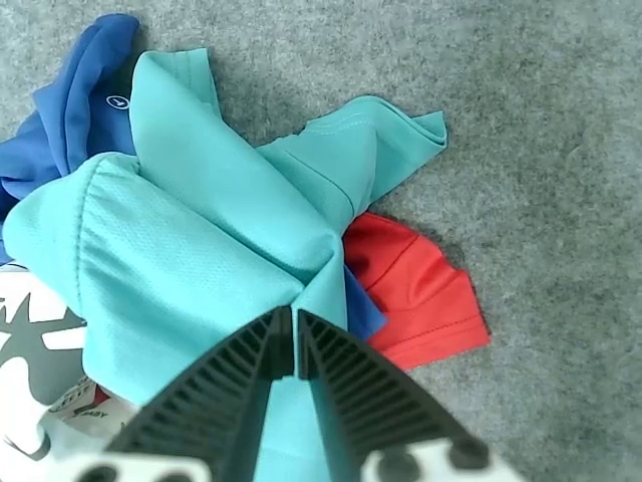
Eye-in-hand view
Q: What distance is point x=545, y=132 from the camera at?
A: 24.7 cm.
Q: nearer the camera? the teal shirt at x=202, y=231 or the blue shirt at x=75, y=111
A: The teal shirt.
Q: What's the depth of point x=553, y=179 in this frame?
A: 24.9 cm.
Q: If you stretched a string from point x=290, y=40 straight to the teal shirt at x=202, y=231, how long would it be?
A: 14.9 cm.
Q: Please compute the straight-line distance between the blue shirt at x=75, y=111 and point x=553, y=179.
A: 25.0 cm.
